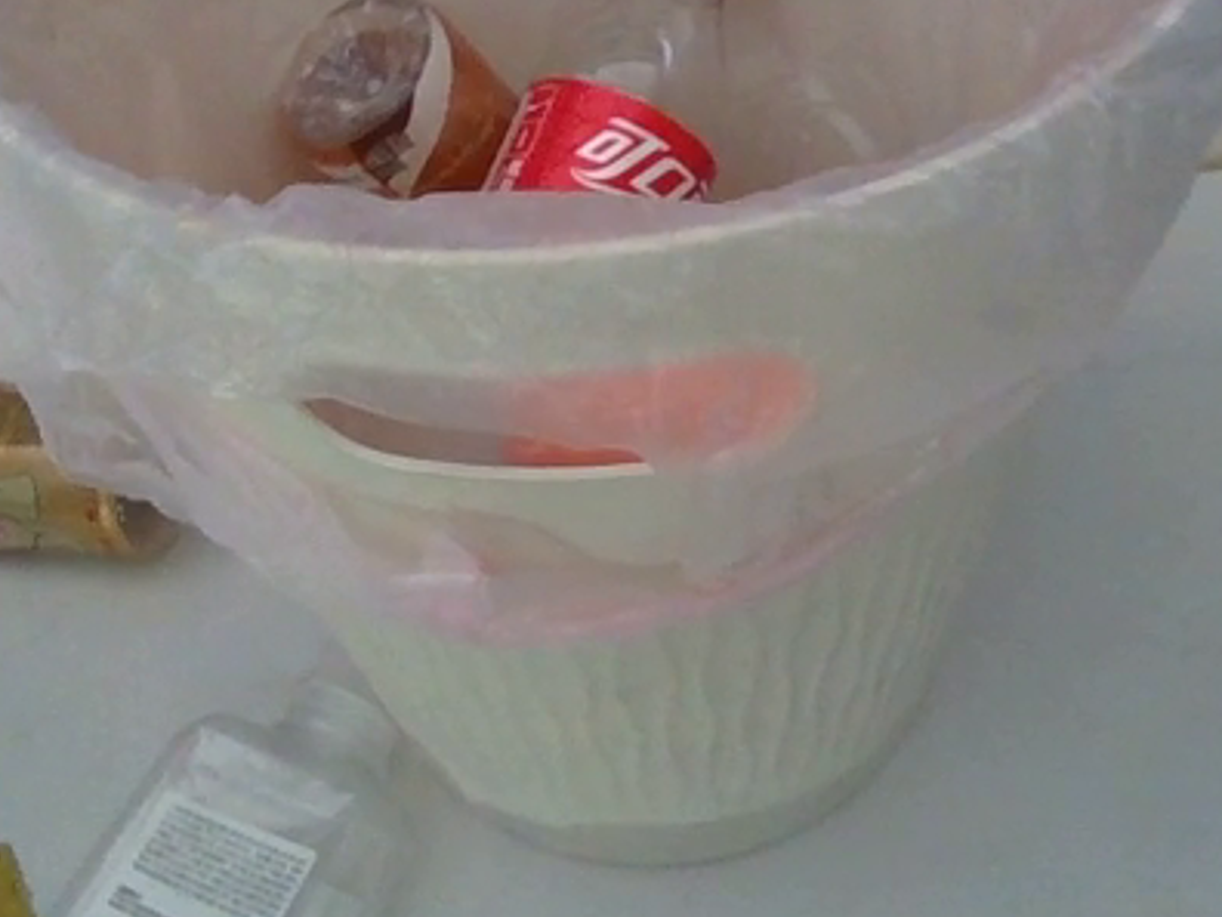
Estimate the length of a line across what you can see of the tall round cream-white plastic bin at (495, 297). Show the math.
Real size ≈ 18.9 cm
Opposite edges: (10, 297), (1121, 297)
Size in the image = 1121 - 10 = 1111 px
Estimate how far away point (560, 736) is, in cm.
32.6
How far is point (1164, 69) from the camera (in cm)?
19.0
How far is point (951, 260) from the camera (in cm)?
18.1
